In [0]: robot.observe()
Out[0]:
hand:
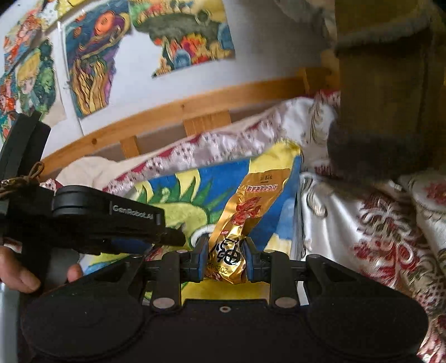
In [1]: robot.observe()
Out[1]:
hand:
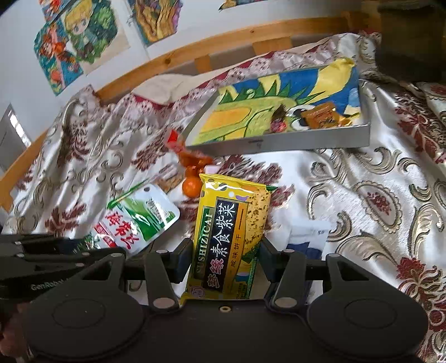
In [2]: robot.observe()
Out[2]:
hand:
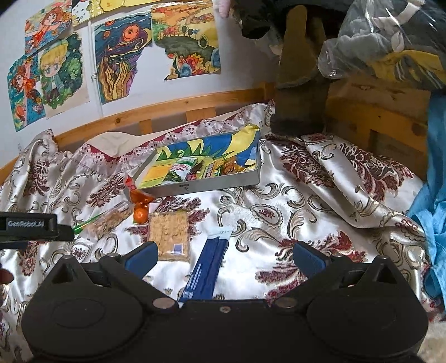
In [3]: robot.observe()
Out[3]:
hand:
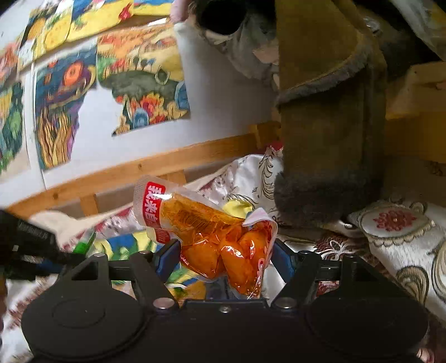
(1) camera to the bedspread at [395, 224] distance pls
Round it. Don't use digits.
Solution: Fourteen centimetres
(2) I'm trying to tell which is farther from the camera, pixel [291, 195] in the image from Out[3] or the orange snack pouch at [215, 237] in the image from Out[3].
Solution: Pixel [291, 195] in the image from Out[3]
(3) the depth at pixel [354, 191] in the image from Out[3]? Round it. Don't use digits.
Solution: Eighteen centimetres
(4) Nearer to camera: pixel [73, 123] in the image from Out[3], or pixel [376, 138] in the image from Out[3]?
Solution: Pixel [376, 138] in the image from Out[3]
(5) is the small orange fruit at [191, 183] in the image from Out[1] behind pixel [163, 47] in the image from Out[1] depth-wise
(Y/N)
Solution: N
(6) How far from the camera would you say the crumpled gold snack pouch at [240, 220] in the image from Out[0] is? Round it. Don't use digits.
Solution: Fourteen centimetres
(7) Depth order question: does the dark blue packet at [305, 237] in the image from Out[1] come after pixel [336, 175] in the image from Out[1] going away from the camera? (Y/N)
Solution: N
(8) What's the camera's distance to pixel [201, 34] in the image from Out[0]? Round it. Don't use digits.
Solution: Forty-five centimetres
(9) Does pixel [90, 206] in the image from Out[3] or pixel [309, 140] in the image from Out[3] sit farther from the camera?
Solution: Pixel [90, 206] in the image from Out[3]
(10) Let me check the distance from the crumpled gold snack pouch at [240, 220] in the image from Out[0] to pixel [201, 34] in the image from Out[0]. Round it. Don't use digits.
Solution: Fifty-five centimetres
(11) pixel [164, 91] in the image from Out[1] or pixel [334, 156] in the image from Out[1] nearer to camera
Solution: Pixel [334, 156] in the image from Out[1]
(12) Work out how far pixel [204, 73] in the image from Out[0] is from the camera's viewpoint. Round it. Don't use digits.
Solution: Fifty centimetres
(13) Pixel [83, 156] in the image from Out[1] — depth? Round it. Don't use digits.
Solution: Fifty-one centimetres
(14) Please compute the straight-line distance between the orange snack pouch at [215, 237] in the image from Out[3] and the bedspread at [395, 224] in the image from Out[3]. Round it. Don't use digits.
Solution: Sixteen centimetres
